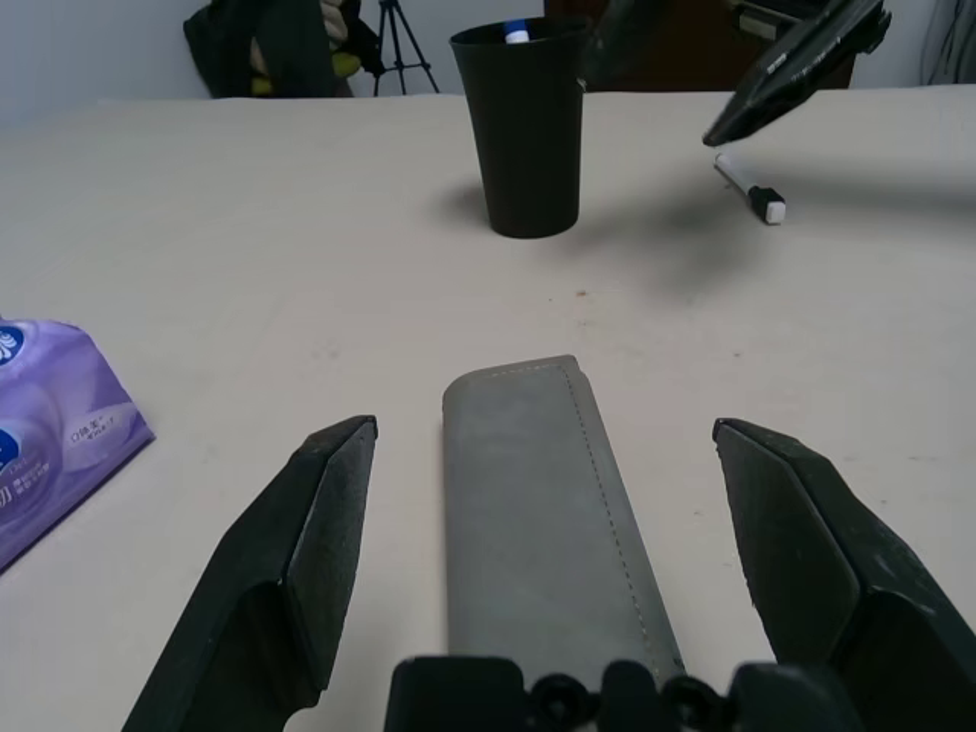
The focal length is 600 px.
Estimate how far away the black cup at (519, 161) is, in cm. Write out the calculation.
Real span ≈ 11.3 cm
Edge pixels: (519, 44), (519, 237)
Span in the image = 237 - 44 = 193 px
Distance from the camera = focal length · real span / span in the image = 600 · 11.3 / 193 = 35.1 cm
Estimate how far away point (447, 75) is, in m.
2.297
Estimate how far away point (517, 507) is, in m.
0.180
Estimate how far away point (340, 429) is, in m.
0.108
